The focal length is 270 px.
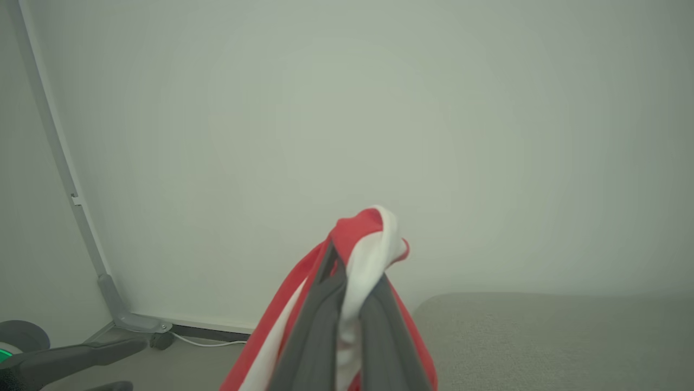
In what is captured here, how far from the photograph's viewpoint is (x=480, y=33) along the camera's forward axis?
1.581 ft

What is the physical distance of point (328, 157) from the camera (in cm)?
62.1

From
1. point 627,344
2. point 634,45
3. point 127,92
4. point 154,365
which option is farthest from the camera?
point 154,365

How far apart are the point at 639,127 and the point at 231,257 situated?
0.976 m

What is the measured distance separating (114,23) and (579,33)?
0.984 m

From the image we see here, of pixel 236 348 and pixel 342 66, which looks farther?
pixel 236 348

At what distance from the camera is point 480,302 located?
48.9cm

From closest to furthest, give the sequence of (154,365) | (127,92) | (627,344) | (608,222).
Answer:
1. (627,344)
2. (608,222)
3. (127,92)
4. (154,365)

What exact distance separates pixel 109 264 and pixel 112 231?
13.8 centimetres

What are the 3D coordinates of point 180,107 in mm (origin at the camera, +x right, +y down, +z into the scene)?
(-406, -265, 645)

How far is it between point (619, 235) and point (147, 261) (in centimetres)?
125.3

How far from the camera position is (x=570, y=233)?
1.884ft

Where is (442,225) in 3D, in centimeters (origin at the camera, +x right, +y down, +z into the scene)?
(22.5, 2.2, 62.7)

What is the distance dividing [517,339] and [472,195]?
0.307m

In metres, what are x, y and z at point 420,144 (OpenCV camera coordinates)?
(0.158, -0.155, 0.573)

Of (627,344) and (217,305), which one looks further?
(217,305)

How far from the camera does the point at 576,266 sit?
0.597 m

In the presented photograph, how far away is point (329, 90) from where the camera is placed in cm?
57.1

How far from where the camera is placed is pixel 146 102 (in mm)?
657

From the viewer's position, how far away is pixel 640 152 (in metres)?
0.492

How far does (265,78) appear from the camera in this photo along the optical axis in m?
0.588

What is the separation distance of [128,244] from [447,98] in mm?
988

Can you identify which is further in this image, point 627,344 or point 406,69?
point 406,69
